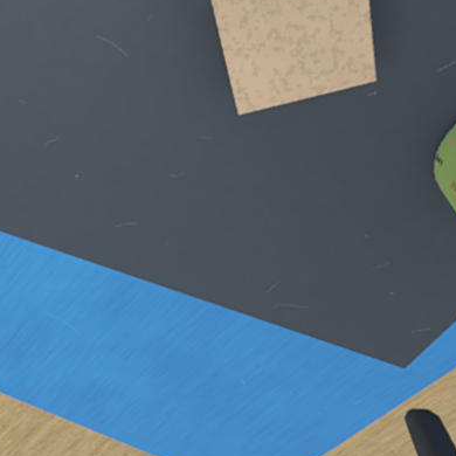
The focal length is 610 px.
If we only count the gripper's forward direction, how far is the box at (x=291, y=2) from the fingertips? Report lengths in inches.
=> 8.4 inches
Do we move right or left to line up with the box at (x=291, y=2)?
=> right
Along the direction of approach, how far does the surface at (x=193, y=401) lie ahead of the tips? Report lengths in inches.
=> 9.8 inches
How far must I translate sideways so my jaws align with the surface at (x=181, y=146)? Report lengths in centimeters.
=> right 1.6 centimeters
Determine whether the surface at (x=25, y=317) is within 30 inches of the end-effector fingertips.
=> yep
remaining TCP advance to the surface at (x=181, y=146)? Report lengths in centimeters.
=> 24.4 centimeters
